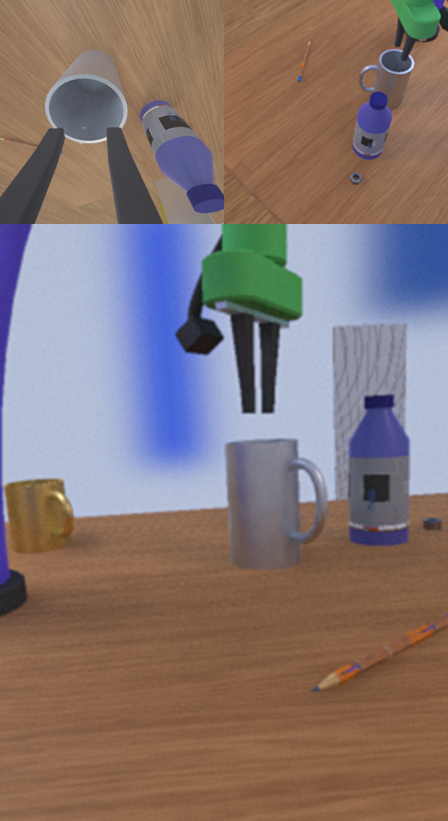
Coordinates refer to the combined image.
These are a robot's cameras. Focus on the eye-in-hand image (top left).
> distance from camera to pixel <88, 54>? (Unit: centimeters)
15.5 centimeters
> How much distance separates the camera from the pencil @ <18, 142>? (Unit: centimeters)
26.8 centimeters
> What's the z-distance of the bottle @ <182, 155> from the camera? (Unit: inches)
5.8 inches
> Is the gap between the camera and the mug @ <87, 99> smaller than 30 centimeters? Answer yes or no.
yes
